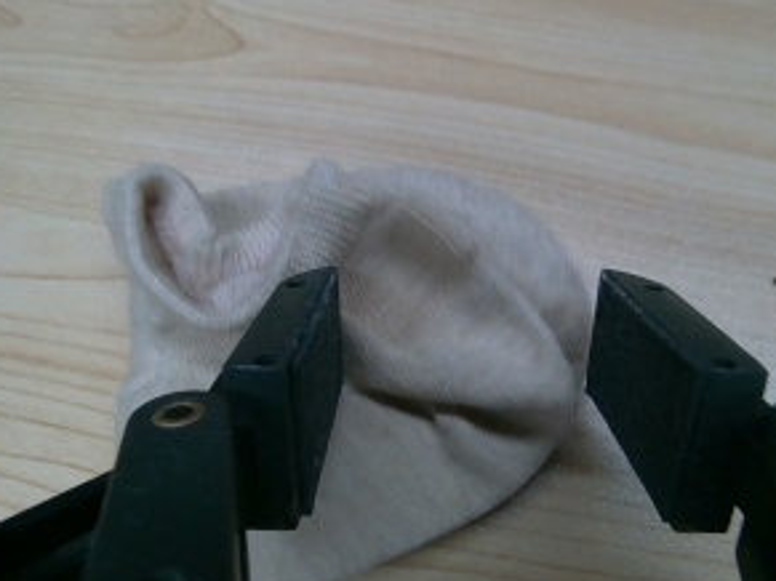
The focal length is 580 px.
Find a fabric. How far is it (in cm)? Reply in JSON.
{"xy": [414, 433], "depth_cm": 9.3}
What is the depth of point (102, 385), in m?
0.122
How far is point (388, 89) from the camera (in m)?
0.146
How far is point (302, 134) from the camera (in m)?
0.143
